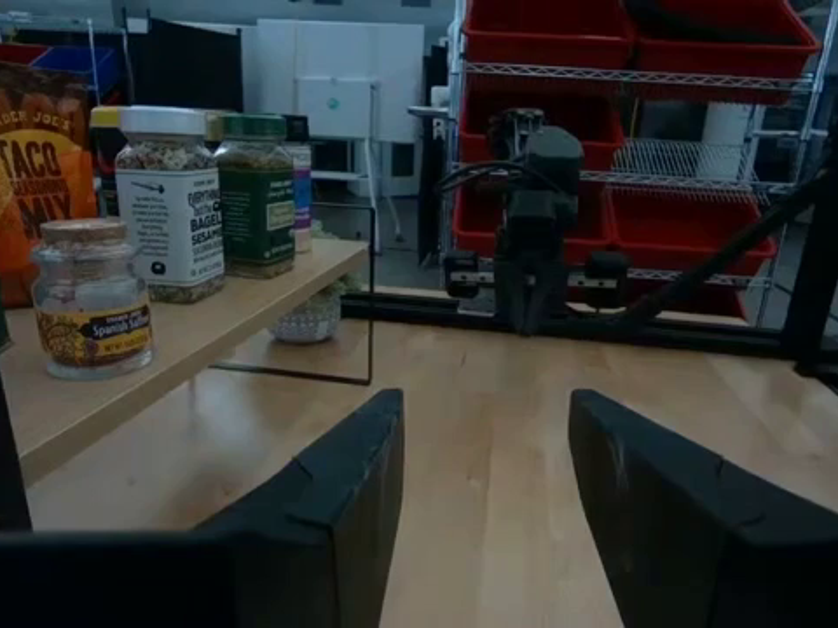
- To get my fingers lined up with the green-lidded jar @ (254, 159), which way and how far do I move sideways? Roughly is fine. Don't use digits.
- left by thirteen centimetres
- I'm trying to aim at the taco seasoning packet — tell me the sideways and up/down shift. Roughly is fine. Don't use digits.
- left by twenty-three centimetres and up by six centimetres
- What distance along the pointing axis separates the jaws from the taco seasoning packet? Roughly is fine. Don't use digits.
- twenty centimetres
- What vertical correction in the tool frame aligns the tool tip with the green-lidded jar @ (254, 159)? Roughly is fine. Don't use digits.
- up by three centimetres
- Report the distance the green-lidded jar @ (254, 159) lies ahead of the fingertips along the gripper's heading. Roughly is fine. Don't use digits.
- twenty-seven centimetres
